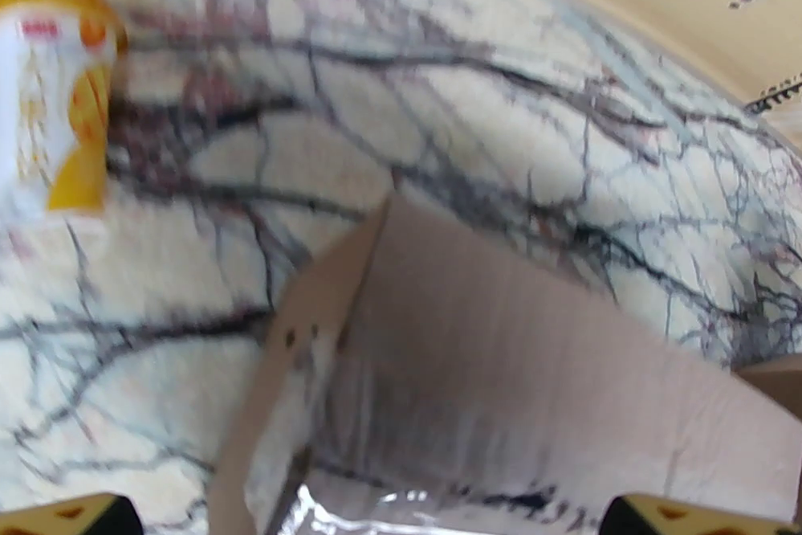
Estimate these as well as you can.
Moving the box seen at x=485, y=427 toward the yellow-and-white cup: is that a move to the left or to the right in this view?
Answer:
left
Answer farther or closer: relative to the camera, which way must the yellow-and-white cup move to reach the box seen at x=485, y=427?
Answer:
closer
To bring the yellow-and-white cup over to the box seen at x=485, y=427, does the robot need to move it down or up in the image?
Answer:
down
